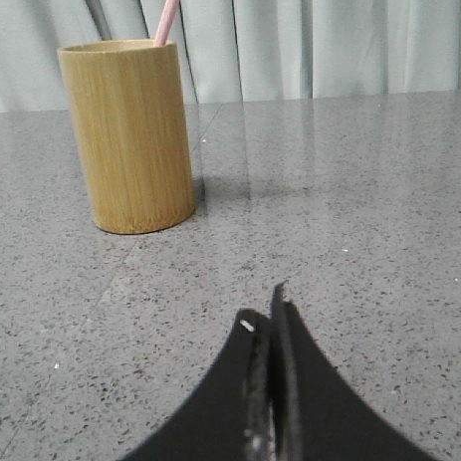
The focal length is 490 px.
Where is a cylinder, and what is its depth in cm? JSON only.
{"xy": [129, 135], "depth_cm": 33.4}
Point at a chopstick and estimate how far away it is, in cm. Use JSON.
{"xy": [169, 13], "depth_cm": 32.5}
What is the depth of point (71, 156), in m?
0.557
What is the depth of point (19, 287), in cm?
31.1
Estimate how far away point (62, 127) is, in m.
0.684
